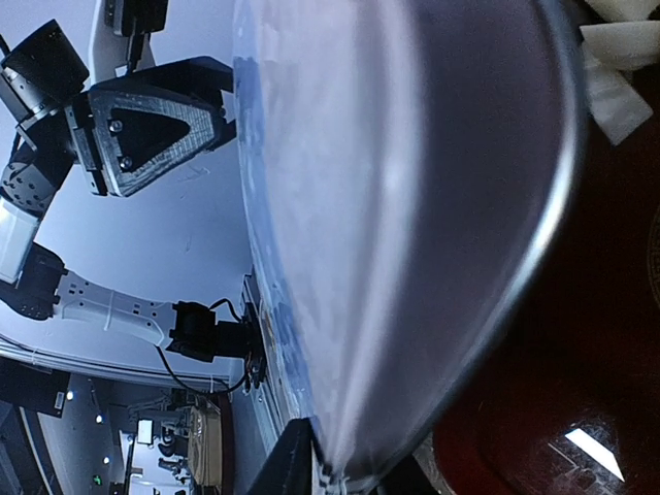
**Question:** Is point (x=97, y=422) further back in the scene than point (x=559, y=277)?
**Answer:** Yes.

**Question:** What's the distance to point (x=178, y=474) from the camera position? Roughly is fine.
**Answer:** 2.9 m.

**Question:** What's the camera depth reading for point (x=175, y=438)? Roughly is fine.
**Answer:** I'd estimate 2.6 m.

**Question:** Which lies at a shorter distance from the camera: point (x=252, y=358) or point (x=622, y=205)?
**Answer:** Looks like point (x=622, y=205).

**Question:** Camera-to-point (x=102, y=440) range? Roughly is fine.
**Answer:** The camera is 3.2 m from point (x=102, y=440).

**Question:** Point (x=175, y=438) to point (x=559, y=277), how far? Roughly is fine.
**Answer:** About 3.4 m, straight-line.

